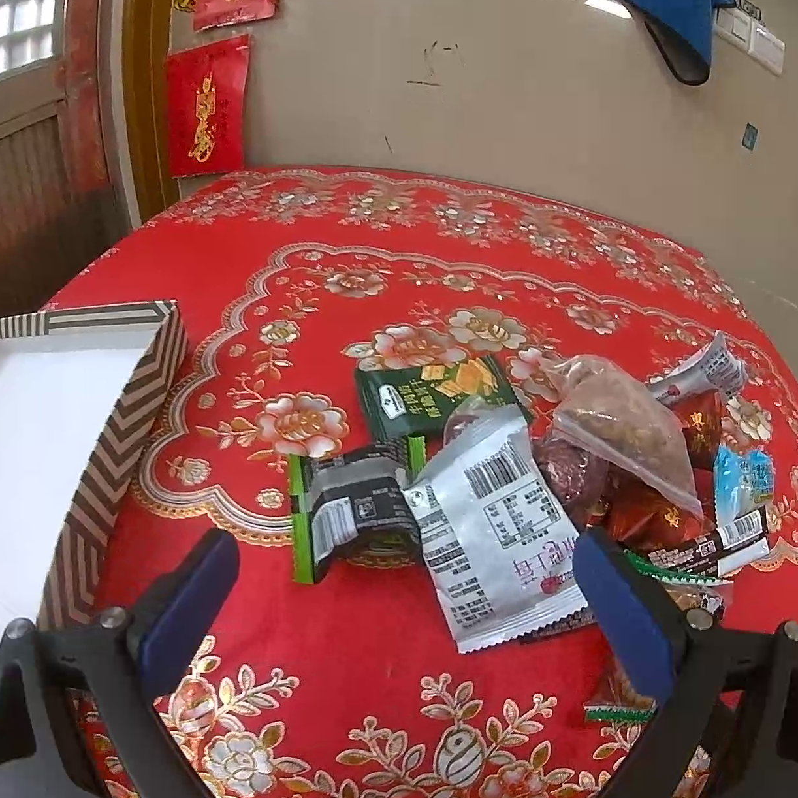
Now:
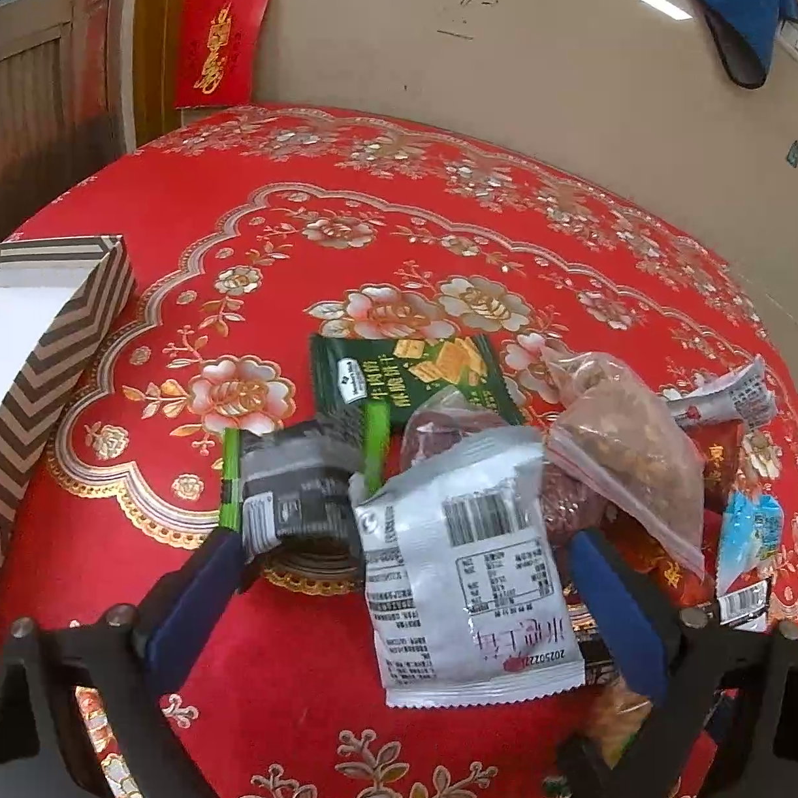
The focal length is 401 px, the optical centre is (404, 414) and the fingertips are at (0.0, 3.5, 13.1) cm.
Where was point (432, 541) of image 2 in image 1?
[465, 499]
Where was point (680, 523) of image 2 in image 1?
[672, 475]
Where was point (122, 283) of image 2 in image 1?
[179, 341]
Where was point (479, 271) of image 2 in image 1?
[478, 303]
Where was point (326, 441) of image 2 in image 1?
[386, 460]
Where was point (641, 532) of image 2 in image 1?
[640, 486]
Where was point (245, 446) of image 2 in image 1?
[316, 465]
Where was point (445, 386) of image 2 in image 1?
[466, 397]
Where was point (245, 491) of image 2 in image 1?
[320, 499]
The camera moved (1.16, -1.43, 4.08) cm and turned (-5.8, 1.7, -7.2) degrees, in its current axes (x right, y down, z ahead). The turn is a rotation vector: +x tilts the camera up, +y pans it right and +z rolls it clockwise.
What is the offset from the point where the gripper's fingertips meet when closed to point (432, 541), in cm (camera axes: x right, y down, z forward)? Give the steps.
Match in image 1: (465, 499)
Lens distortion: small
Without the rotation = (465, 499) rotated by (5.8, -1.7, 7.2) degrees = (444, 463)
Shift in y = 463 − 541 = -78 px
Pixels from centre = 463 − 414 = 49 px
Depth = (focal length × move down − pixels from centre × move ahead) ÷ shift = (401 × (-1.43) − 49 × 4.08) ÷ (-78) = (-573.43 − 199.92) ÷ (-78) = -773.35 ÷ (-78) = 9.9 cm
Right of the camera = (x − centre x) × depth ÷ focal length = (432 − 404) × 9.9 ÷ 401 = 0.7 cm
Down from the camera = (y − centre y) × depth ÷ focal length = (541 − 414) × 9.9 ÷ 401 = 3.1 cm
Offset = (right, down, depth) − fingertips = (0.7, 3.1, 9.9) − (0.0, 3.5, 13.1) = (0.7, -0.4, -3.2) cm
Between the fingers? maybe
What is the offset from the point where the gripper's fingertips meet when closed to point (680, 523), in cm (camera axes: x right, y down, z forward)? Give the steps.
Match in image 1: (672, 475)
Lens distortion: noticeable, but triangulation still works here
Without the rotation = (672, 475) rotated by (5.8, -1.7, 7.2) degrees = (645, 464)
Shift in y = 464 − 523 = -59 px
Pixels from centre = 464 − 414 = 50 px
Depth = (focal length × move down − pixels from centre × move ahead) ÷ shift = (401 × (-1.43) − 50 × 4.08) ÷ (-59) = (-573.43 − 204) ÷ (-59) = -777.43 ÷ (-59) = 13.2 cm
Right of the camera ≈ 11.4 cm
Down from the camera ≈ 4.5 cm
Offset = (right, down, depth) − fingertips = (11.4, 4.5, 13.2) − (0.0, 3.5, 13.1) = (11.4, 1.0, 0.1) cm
Between the fingers? no
